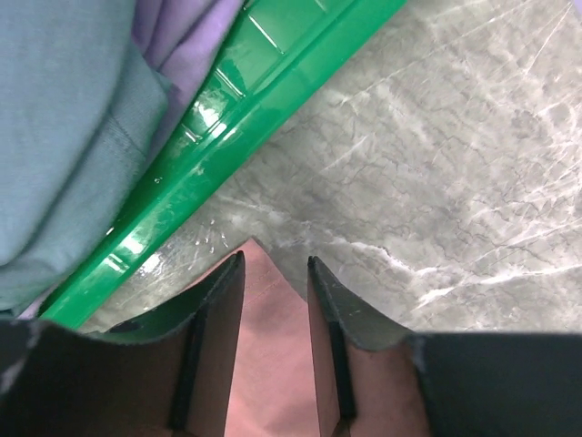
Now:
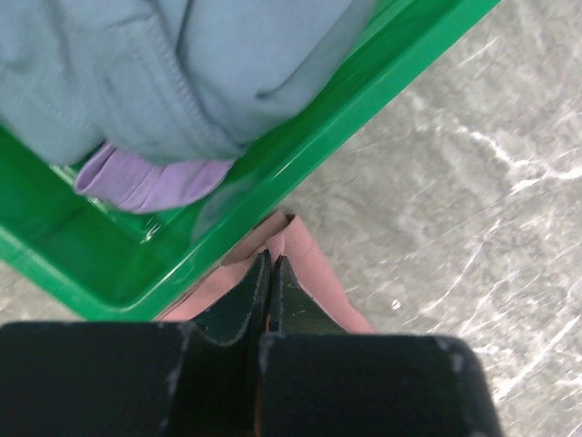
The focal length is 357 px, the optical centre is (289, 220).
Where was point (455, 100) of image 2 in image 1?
[323, 210]
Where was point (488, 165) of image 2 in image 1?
[381, 276]
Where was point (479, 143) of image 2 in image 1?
[364, 253]
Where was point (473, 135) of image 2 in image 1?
[354, 245]
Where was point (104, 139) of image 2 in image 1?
out of view
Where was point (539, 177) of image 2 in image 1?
[454, 284]
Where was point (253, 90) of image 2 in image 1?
out of view
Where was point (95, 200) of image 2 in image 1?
out of view
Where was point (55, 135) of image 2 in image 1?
out of view
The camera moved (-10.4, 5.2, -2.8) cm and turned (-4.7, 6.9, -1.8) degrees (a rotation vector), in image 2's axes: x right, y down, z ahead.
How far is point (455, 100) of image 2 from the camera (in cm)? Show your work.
In image 1: (323, 210)
Lens distortion: small
With the camera's turn undone = (323, 210) rotated by (4.7, -6.9, 1.8) degrees = (281, 181)
Disparity in x = 281 - 455 = -174 px
Pixels from centre = 281 - 289 = -8 px
Depth = (focal length × move right - pixels from centre × move ahead) / disparity = (357 × (-10.4) - (-8) × (-2.8)) / (-174) = (-3712.8 - 22.4) / (-174) = -3735.2 / (-174) = 21.5 cm
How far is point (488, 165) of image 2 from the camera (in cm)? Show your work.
In image 1: (381, 276)
Lens distortion: small
With the camera's turn undone = (381, 276) rotated by (4.7, -6.9, 1.8) degrees = (334, 247)
Disparity in x = 334 - 488 = -154 px
Pixels from centre = 334 - 289 = 45 px
Depth = (focal length × move right - pixels from centre × move ahead) / disparity = (357 × (-10.4) - 45 × (-2.8)) / (-154) = (-3712.8 - (-126)) / (-154) = -3586.8 / (-154) = 23.3 cm
